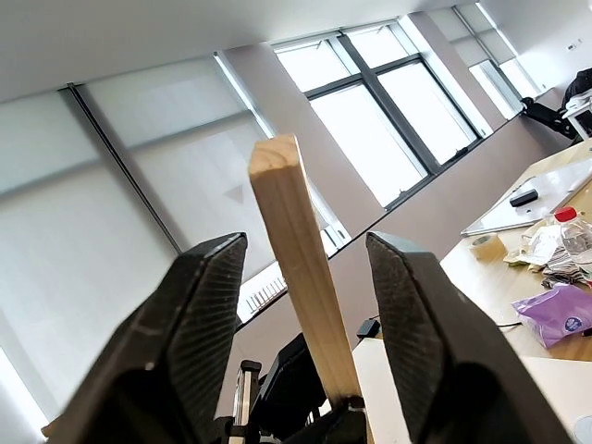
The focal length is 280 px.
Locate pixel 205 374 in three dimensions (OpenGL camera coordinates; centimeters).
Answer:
(-2.4, -3.5, -6.9)

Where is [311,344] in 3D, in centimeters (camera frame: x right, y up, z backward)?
(0.3, -4.7, -11.4)

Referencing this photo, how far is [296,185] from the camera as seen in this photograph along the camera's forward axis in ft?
0.276

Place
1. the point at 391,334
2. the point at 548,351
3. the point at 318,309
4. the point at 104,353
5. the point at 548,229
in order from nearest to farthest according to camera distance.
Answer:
the point at 104,353
the point at 391,334
the point at 318,309
the point at 548,351
the point at 548,229

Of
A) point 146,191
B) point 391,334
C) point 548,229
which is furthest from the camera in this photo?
point 146,191

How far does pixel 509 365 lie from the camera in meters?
0.049

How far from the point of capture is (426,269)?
0.068m

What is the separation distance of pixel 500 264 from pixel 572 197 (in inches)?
16.77

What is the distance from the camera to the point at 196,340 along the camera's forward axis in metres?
0.064

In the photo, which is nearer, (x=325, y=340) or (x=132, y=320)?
(x=132, y=320)

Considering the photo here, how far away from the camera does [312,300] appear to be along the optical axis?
10.3 centimetres

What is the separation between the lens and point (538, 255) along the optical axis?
30.80 inches

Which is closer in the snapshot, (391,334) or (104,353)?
(104,353)

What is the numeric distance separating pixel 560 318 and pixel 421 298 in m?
0.675

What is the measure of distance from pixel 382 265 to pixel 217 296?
0.163 ft

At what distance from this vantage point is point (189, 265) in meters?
0.071

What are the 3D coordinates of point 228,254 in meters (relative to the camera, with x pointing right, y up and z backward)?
(-0.023, -0.008, -0.086)

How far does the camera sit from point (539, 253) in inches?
30.88

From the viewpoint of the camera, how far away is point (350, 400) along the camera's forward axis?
12.7 cm

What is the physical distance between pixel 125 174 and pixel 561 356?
7.250 feet

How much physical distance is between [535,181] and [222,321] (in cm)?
184.9

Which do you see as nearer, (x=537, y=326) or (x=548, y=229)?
(x=537, y=326)
